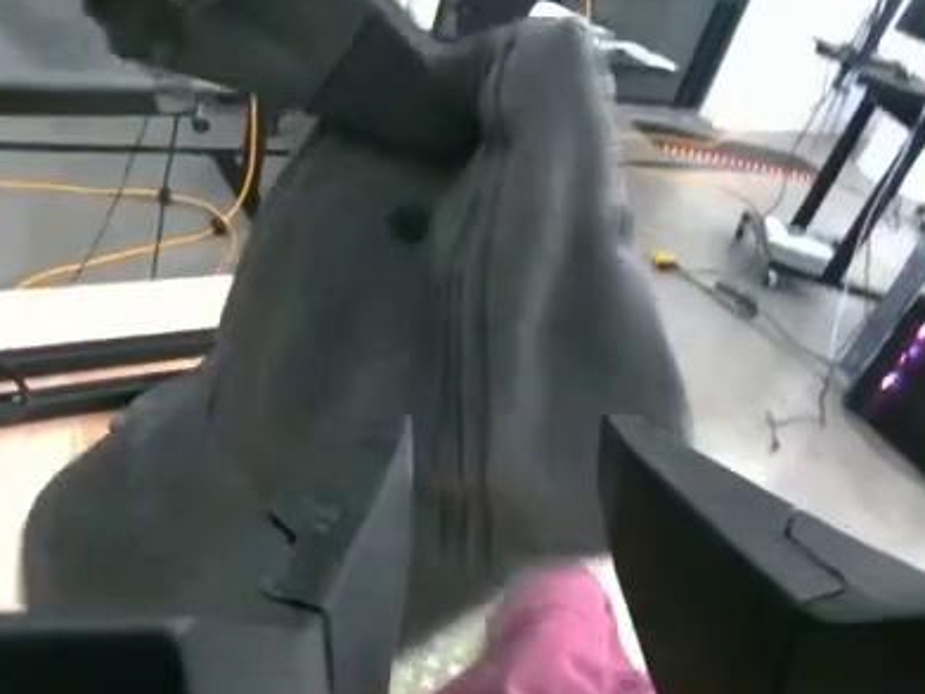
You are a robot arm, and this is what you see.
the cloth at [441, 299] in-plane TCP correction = left 11 millimetres; up 1 millimetre
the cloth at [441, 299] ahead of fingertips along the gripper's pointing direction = 57 millimetres
